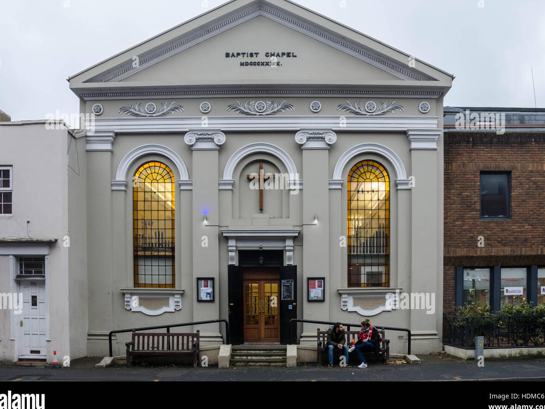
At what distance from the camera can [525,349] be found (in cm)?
1276

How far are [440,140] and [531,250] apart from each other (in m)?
4.91

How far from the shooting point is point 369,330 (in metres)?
12.5

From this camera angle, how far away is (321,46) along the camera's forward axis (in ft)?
47.2

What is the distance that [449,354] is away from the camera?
13.4m

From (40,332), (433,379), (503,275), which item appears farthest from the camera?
(503,275)

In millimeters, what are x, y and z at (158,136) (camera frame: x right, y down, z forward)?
(-3740, -2220, 14403)

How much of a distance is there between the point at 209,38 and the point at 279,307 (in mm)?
8998

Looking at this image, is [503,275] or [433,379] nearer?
[433,379]

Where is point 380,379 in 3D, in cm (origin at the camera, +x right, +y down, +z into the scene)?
(264, 427, 1074)

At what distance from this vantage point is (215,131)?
14.2 metres

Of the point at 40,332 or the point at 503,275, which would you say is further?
the point at 503,275

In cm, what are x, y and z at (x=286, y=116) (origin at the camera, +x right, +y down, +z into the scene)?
(45, -285, 1421)

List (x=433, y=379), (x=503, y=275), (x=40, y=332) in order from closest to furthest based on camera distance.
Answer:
(x=433, y=379) → (x=40, y=332) → (x=503, y=275)

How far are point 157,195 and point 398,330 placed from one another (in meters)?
8.67

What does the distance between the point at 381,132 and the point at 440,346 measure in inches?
278

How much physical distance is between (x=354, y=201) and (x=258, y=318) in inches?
193

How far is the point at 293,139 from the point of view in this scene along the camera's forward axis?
46.9ft

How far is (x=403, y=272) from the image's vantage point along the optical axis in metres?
14.1

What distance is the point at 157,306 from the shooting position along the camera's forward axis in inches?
555

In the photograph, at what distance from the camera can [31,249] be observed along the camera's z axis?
12687 millimetres

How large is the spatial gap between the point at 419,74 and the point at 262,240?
24.3 ft
